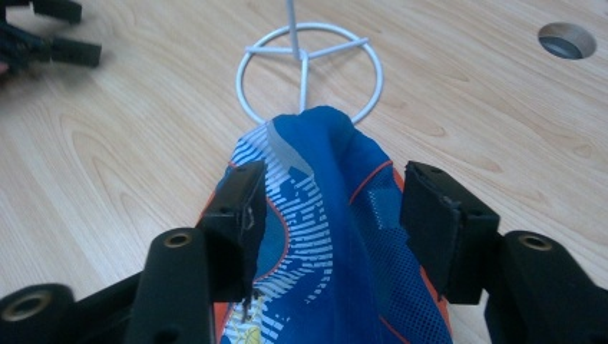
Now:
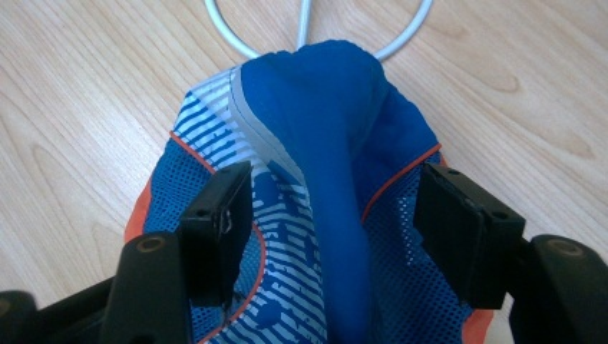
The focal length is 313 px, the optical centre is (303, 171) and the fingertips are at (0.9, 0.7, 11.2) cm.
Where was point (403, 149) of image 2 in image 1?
[369, 164]
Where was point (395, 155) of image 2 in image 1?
[365, 167]
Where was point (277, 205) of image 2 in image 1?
[294, 200]
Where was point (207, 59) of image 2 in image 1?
[240, 131]
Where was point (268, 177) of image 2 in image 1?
[289, 182]
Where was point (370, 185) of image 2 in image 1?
[353, 183]
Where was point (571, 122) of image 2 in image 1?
[483, 151]
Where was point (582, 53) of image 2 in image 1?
[480, 111]
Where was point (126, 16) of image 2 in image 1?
[187, 110]
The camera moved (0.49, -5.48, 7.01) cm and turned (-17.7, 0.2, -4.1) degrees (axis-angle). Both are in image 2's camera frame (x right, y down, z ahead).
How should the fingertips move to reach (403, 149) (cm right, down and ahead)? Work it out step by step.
Match in image 1: (369, 164)
Lens distortion: small
With the camera's turn undone = (369, 164) rotated by (17.7, -0.2, 4.1) degrees = (375, 69)
Shift in y = 69 - 149 = -80 px
Pixels from centre = 69 - 171 = -102 px
Depth = (focal length * move down - pixels from centre * move ahead) / shift = (313 * (-5.48) - (-102) * 7.01) / (-80) = (-1715.24 - (-715.02)) / (-80) = -1000.22 / (-80) = 12.5 cm
Right of the camera = (x - centre x) * depth / focal length = (403 - 303) * 12.5 / 313 = 4.0 cm
Down from the camera = (y - centre y) * depth / focal length = (149 - 171) * 12.5 / 313 = -0.9 cm
Offset = (right, down, depth) - fingertips = (4.0, -0.9, 12.5) - (0.9, 0.7, 11.2) = (3.1, -1.6, 1.3) cm
Between the fingers? no
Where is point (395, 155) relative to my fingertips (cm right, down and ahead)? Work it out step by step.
Match in image 1: (365, 167)
Lens distortion: small
With the camera's turn undone = (365, 167) rotated by (17.7, -0.2, 4.1) degrees = (371, 72)
Shift in y = 72 - 155 = -83 px
Pixels from centre = 72 - 171 = -99 px
Depth = (focal length * move down - pixels from centre * move ahead) / shift = (313 * (-5.48) - (-99) * 7.01) / (-83) = (-1715.24 - (-693.99)) / (-83) = -1021.25 / (-83) = 12.3 cm
Right of the camera = (x - centre x) * depth / focal length = (395 - 303) * 12.3 / 313 = 3.6 cm
Down from the camera = (y - centre y) * depth / focal length = (155 - 171) * 12.3 / 313 = -0.6 cm
Offset = (right, down, depth) - fingertips = (3.6, -0.6, 12.3) - (0.9, 0.7, 11.2) = (2.7, -1.3, 1.1) cm
Between the fingers? maybe
